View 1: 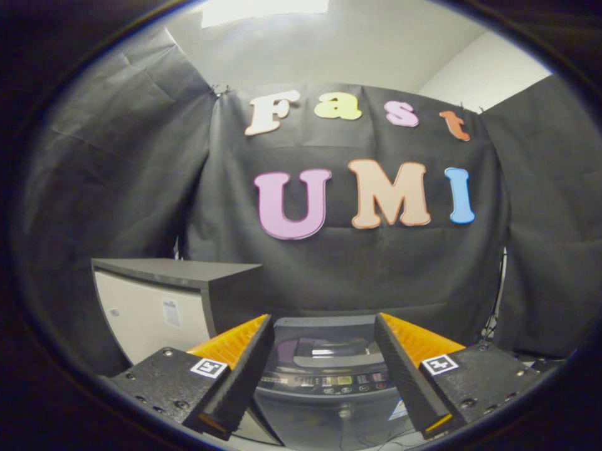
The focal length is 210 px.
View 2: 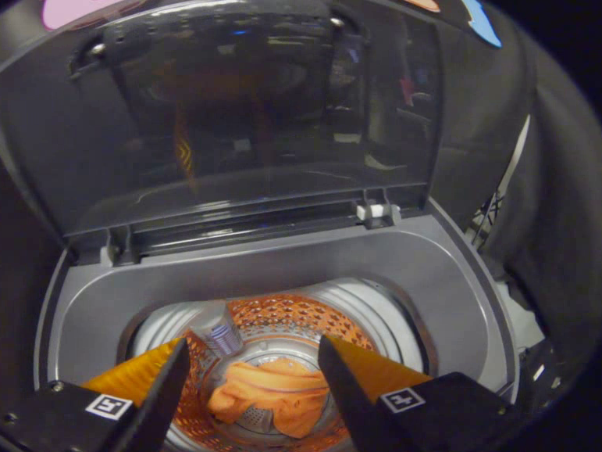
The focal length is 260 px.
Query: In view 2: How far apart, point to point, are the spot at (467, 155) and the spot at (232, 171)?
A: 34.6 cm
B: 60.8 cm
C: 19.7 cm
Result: B
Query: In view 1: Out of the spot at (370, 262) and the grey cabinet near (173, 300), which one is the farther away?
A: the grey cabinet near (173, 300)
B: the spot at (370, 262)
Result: B
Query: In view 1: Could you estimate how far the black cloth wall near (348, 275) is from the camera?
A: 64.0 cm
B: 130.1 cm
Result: A
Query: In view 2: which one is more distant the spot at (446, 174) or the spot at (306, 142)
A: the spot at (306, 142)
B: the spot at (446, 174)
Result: B
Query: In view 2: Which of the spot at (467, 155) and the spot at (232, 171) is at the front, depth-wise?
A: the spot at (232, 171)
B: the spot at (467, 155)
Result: A
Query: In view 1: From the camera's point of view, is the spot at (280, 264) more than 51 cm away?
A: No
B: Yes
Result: B
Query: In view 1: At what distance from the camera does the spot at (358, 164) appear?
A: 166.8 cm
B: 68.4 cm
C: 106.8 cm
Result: B
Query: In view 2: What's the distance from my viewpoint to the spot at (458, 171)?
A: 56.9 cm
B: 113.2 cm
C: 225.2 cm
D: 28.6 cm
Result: A
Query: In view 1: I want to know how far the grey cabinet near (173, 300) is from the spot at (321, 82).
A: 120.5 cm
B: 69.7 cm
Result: A
